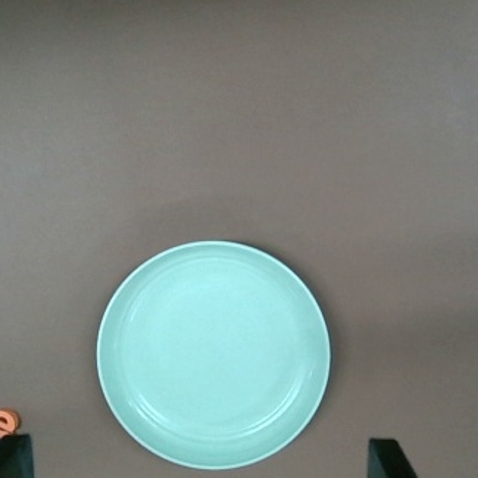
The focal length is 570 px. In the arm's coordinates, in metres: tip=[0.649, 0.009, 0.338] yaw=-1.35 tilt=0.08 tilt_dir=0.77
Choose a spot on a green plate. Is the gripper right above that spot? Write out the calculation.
Green plate: pixel (215, 350)
Spot straight below the gripper: (243, 292)
Offset right in the image ≈ -0.026 m
Offset up in the image ≈ -0.052 m
Image right, in the arm's axes = (cos(yaw), sin(yaw)) = (cos(-1.35), sin(-1.35)) = (0.219, -0.976)
Image up, in the arm's axes = (-sin(yaw), cos(yaw)) = (0.976, 0.219)
Move = offset right * image right + offset up * image up = -0.026 * (0.219, -0.976) + (-0.052) * (0.976, 0.219) = (-0.056, 0.014) m
Target = tip + move = (0.649, 0.009) + (-0.056, 0.014) = (0.593, 0.023) m
Distance to move = sqrt((-0.056)^2 + 0.014^2) = 0.058 m
Lined up (within 0.02 m)? 0.058 >= 0.02, so no
